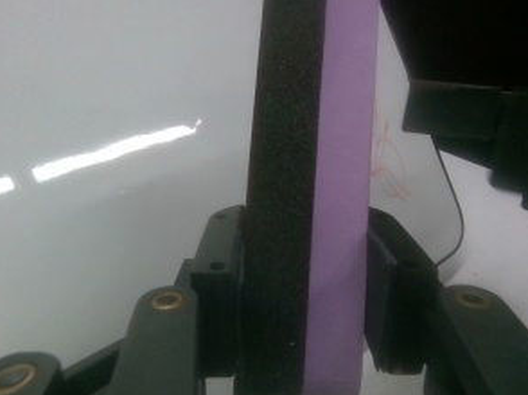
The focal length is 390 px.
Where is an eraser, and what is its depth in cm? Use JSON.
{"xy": [308, 205], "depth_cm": 8.0}
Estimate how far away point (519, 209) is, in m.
0.421
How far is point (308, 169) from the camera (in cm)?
8.1
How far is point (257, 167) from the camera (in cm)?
8.1
